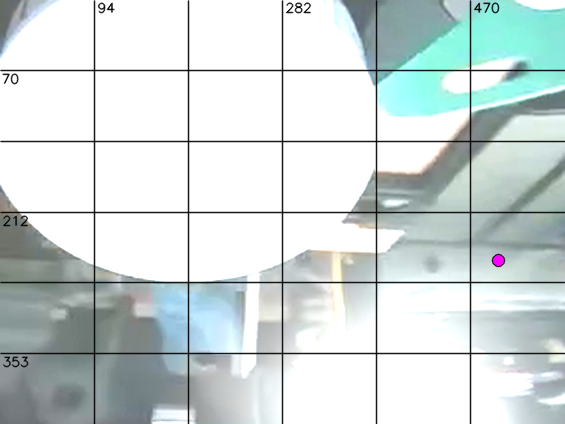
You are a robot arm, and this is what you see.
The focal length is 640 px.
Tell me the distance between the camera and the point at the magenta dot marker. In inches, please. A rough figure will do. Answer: 120 inches.
